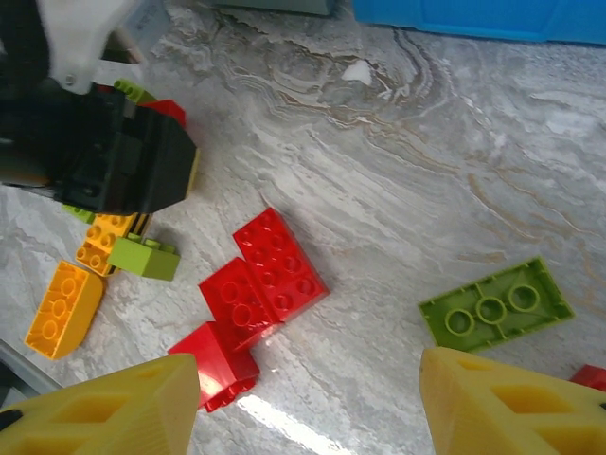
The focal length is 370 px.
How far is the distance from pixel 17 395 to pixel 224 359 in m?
0.200

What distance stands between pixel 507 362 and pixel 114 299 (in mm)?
262

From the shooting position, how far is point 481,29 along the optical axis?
21.2cm

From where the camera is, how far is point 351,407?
208mm

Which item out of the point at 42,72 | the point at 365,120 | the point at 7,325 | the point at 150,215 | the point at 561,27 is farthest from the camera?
the point at 7,325

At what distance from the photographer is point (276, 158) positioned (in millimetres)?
261

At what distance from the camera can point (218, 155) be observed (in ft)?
0.907

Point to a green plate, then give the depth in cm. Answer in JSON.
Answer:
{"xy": [494, 308], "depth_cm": 18.1}

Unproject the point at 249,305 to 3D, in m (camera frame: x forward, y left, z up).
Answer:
(0.218, 0.032, -0.046)

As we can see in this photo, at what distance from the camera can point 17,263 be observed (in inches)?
12.34

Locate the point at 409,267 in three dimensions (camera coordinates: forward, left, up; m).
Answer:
(0.217, -0.062, -0.023)

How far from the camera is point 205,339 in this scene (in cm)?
21.0

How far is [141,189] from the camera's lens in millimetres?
214

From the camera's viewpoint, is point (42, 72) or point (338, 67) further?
point (338, 67)

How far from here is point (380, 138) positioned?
0.241 meters

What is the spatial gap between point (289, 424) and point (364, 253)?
0.361ft

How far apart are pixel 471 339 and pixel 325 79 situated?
194 millimetres

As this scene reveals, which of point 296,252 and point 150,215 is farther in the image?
point 150,215
